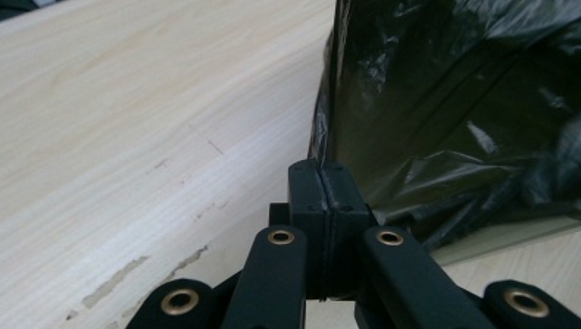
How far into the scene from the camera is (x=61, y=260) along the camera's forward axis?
21.6 centimetres

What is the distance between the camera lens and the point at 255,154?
27.8 centimetres

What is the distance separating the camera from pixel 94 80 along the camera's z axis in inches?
12.03

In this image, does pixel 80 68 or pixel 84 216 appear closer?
pixel 84 216

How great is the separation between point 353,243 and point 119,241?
0.205m

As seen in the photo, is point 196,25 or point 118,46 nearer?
point 118,46

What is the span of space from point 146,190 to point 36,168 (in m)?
0.091

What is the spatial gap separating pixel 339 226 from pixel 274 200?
7.07 inches

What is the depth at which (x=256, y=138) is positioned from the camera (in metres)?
0.288

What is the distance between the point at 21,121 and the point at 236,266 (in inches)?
9.00

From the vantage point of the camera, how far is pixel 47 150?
0.851 ft

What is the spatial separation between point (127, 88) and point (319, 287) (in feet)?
0.967

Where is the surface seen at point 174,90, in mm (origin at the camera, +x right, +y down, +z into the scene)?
(-113, -72, 309)

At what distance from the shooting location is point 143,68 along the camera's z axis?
32.0 cm

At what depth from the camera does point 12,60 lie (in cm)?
30.7

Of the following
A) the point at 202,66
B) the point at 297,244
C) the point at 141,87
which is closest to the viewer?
the point at 297,244

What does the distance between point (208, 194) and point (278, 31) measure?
22.2 centimetres

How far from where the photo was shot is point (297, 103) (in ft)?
1.036

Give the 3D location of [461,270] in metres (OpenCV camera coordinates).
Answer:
(0.130, 0.081, 0.244)

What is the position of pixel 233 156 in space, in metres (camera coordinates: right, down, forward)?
(-0.050, -0.007, 0.275)

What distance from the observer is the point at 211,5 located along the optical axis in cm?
38.8

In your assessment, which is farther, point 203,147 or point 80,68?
point 80,68

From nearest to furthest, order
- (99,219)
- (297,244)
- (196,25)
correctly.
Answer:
(297,244)
(99,219)
(196,25)
